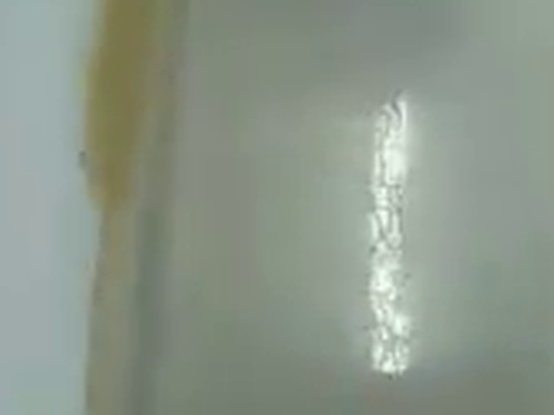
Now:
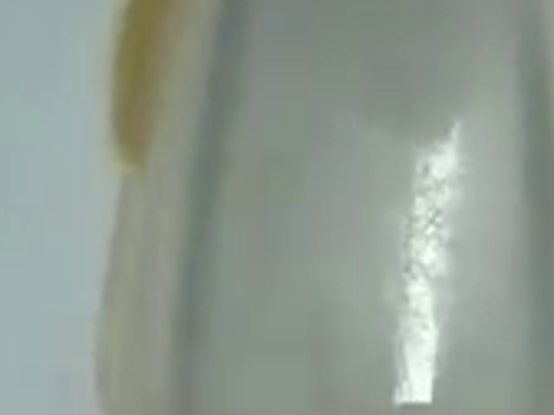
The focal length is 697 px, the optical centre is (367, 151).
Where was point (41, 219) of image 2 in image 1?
out of view
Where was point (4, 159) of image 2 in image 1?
out of view
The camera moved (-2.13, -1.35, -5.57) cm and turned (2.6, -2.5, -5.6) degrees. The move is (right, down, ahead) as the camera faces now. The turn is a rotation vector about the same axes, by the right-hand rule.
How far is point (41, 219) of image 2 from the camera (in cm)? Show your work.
Match in image 1: out of view, so can't triangulate
Depth by eye ~ 20.2 cm
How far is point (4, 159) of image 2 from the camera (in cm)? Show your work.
Match in image 1: out of view, so can't triangulate
Depth by eye ~ 21.1 cm
